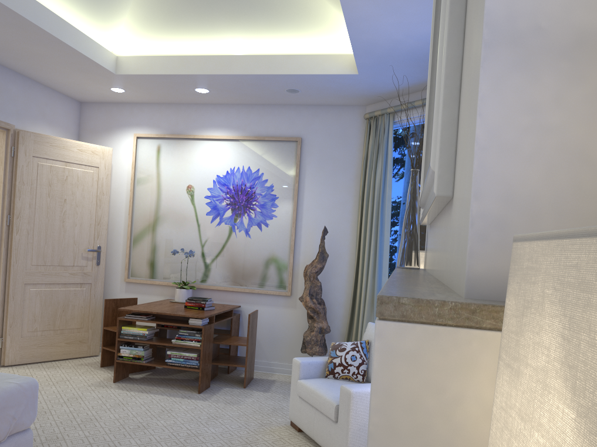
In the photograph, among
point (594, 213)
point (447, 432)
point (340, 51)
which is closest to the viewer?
point (447, 432)

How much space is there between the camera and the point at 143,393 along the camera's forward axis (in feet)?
12.7

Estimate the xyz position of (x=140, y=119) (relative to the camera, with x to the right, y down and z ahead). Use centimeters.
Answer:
(-156, -102, 519)

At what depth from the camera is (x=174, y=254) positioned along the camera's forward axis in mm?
4897

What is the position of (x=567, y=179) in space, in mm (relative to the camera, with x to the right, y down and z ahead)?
(312, -51, 606)

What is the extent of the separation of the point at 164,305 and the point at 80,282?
93 cm

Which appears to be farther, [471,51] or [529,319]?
[471,51]

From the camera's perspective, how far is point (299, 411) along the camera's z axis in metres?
3.23

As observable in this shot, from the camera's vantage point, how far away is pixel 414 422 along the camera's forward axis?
0.56 meters

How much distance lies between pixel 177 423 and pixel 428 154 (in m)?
2.52

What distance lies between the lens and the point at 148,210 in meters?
5.10

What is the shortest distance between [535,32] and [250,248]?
171 inches

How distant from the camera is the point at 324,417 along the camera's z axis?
2924mm

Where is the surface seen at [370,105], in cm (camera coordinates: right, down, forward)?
(64, -105, 471)

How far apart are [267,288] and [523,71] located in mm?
4305

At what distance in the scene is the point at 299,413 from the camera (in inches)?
127

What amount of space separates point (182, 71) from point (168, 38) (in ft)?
1.01

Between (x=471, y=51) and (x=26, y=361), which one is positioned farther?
(x=26, y=361)

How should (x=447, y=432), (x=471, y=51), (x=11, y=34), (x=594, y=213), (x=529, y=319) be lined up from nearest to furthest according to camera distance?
1. (x=529, y=319)
2. (x=447, y=432)
3. (x=594, y=213)
4. (x=471, y=51)
5. (x=11, y=34)

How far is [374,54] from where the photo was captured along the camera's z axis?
353 centimetres

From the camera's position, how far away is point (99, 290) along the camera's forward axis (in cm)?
498

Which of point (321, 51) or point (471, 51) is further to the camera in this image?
point (321, 51)

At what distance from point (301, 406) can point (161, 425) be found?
896 mm
